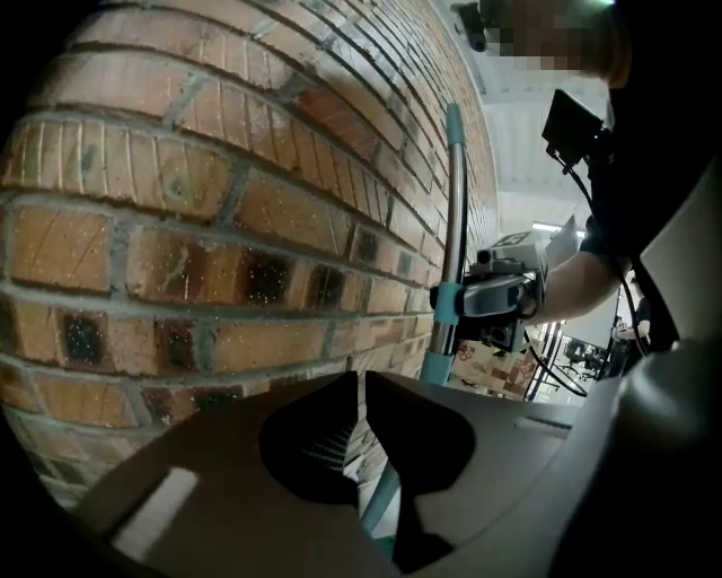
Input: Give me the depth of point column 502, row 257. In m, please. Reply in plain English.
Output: The estimated depth of point column 502, row 257 from the camera is 0.187 m.
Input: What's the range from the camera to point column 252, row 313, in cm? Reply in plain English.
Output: Measured from the camera, point column 252, row 313 is 12.7 cm away.
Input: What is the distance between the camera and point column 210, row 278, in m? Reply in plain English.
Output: The camera is separated from point column 210, row 278 by 0.099 m.
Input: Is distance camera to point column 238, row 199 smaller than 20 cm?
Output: Yes.
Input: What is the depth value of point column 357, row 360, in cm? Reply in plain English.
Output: Measured from the camera, point column 357, row 360 is 24.7 cm away.
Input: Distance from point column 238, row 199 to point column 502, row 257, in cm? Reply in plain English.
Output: From point column 502, row 257 to point column 238, row 199 it is 29.3 cm.
